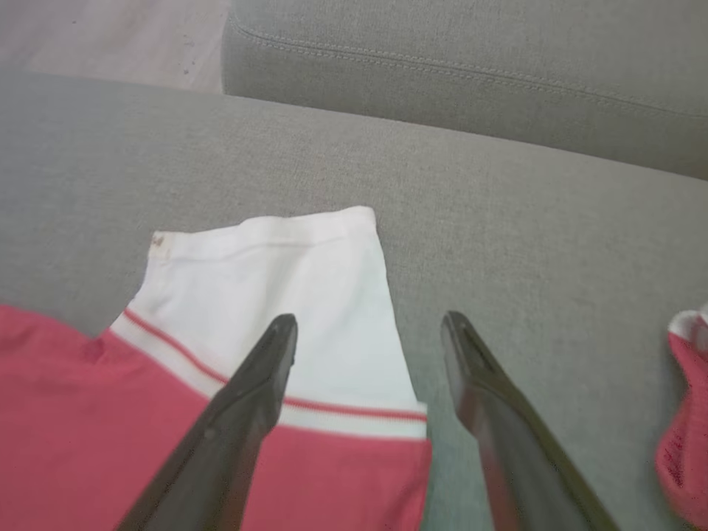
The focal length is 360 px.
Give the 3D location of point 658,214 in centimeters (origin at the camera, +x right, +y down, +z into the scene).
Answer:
(18.9, -3.2, 22.0)

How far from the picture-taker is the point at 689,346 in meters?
0.17

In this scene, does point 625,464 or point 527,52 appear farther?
point 527,52

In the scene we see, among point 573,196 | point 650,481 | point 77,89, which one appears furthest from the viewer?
point 77,89

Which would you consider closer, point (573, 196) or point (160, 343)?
point (160, 343)

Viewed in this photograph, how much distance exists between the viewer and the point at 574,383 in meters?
0.17

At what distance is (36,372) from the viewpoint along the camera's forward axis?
178mm

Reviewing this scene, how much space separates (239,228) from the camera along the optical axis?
8.51 inches

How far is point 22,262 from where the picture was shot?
0.22 metres

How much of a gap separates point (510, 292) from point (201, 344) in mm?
164

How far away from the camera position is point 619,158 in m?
0.34

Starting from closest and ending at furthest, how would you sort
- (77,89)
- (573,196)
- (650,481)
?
1. (650,481)
2. (573,196)
3. (77,89)

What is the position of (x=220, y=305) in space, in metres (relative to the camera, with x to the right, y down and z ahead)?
(-0.070, 0.021, 0.192)

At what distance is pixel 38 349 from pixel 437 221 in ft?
0.75

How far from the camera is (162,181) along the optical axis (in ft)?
0.81

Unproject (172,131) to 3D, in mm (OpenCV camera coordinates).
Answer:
(-132, -98, 274)

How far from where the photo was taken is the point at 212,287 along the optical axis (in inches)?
7.77

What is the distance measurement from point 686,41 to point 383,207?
1.107 feet

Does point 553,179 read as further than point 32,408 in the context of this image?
Yes

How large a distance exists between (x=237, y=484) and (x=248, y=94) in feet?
1.38

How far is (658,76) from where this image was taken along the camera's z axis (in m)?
0.31

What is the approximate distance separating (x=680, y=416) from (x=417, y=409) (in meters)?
0.12

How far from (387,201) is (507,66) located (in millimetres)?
205
